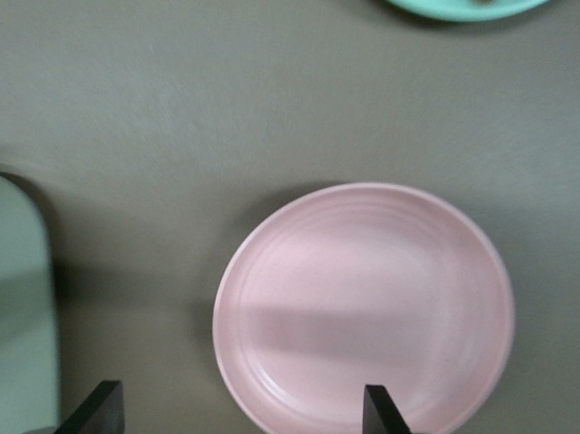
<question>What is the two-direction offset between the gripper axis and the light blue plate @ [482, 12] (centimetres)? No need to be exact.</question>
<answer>13cm right / 20cm up</answer>
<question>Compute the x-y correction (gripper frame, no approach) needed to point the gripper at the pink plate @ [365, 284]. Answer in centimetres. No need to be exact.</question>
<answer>8cm right / 3cm up</answer>
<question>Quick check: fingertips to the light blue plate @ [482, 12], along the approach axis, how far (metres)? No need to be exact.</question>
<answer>0.09m</answer>
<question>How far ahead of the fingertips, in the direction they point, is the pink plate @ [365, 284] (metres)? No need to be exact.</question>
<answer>0.13m</answer>
